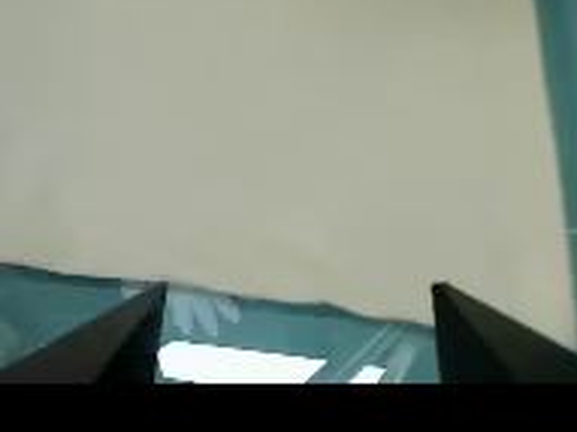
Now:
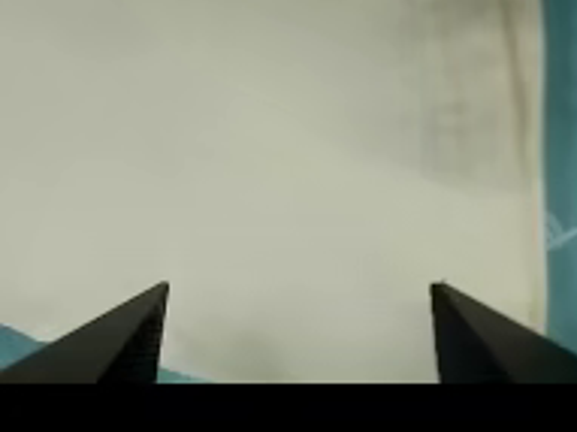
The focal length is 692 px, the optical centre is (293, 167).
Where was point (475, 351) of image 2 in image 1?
on the gripper
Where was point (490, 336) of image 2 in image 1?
on the gripper
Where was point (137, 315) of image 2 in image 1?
on the gripper
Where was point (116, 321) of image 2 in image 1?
on the gripper
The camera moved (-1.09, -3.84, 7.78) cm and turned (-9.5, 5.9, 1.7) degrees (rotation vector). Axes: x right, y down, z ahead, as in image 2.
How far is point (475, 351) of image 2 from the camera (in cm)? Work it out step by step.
Match in image 1: it moves with the camera, so can't triangulate
Depth by eye ≈ 16.1 cm
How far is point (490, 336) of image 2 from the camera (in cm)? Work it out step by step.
Match in image 1: it moves with the camera, so can't triangulate
Depth by eye ≈ 15.7 cm
